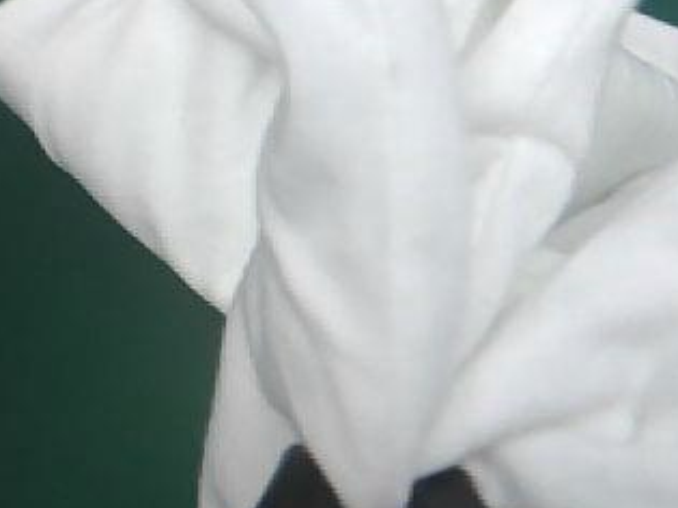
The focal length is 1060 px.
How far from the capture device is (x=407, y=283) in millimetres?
111

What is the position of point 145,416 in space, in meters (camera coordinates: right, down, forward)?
(-0.060, 0.050, 0.330)

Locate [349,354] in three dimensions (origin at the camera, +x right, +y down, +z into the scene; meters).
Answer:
(0.001, 0.010, 0.110)

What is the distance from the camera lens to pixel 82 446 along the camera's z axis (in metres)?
0.339

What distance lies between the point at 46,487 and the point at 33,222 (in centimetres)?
8.7

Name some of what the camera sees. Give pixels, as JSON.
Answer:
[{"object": "T-shirt", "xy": [534, 315]}]

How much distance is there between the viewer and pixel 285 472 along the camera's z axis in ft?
0.361

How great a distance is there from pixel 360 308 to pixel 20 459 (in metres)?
0.269

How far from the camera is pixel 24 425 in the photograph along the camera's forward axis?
351mm

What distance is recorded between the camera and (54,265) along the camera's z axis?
0.354m

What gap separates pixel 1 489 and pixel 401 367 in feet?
0.909

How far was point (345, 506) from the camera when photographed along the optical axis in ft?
0.340

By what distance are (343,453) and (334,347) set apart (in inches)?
0.43

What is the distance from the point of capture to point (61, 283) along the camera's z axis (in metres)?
0.352

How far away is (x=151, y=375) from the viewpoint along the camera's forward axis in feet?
1.084
